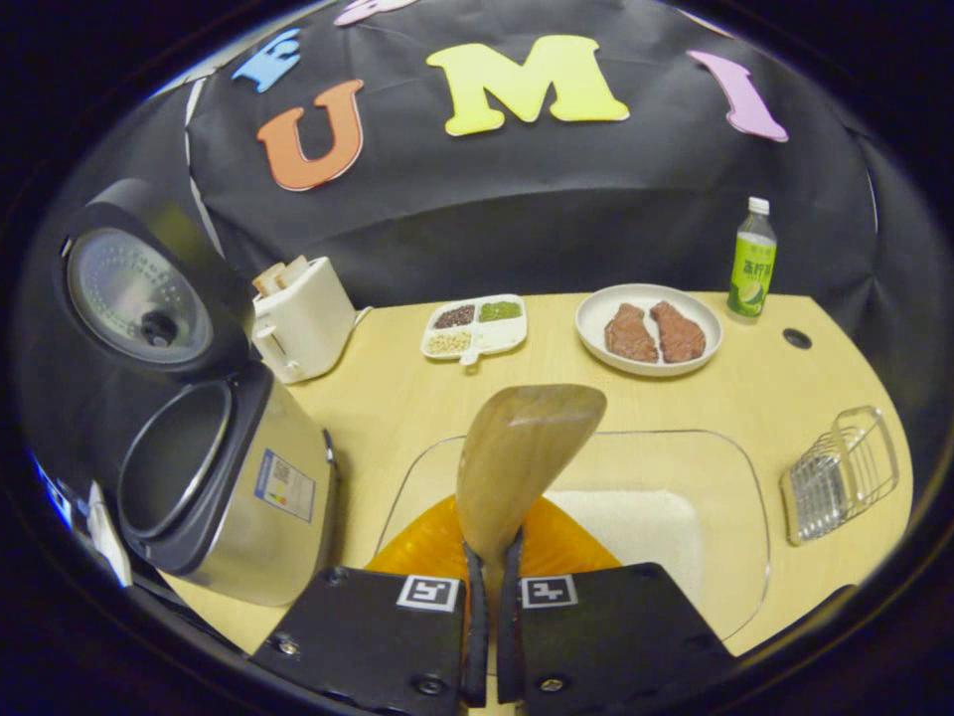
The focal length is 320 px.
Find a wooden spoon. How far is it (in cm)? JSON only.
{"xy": [534, 424], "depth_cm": 7.5}
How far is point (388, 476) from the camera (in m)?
0.306
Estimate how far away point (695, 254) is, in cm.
51.4
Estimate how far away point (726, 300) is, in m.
0.392
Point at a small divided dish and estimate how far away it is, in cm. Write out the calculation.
Position in the image: (480, 329)
Edges: (422, 339), (526, 322)
Size in the image = sqrt((526 - 422)^2 + (339 - 322)^2) = 105 px
Physical size ≈ 16.3 cm
Distance = focal length * physical size / size in the image = 320 * 16.3 / 105 = 49.7 cm
